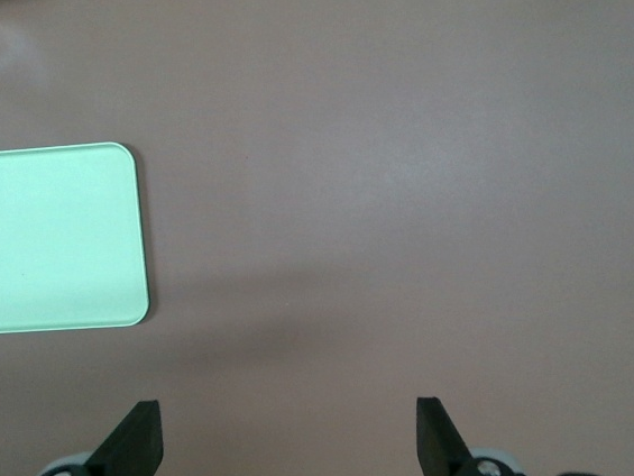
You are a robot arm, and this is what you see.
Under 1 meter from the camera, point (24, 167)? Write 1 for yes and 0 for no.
1
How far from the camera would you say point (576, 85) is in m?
approximately 0.588 meters
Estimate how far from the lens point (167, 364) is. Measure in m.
approximately 0.641 meters
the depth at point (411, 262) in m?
approximately 0.613 meters
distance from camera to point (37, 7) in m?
approximately 0.620 meters
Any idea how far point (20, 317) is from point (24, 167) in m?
approximately 0.222 meters
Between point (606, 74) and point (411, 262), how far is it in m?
approximately 0.364 meters
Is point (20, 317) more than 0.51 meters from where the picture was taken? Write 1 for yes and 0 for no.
1
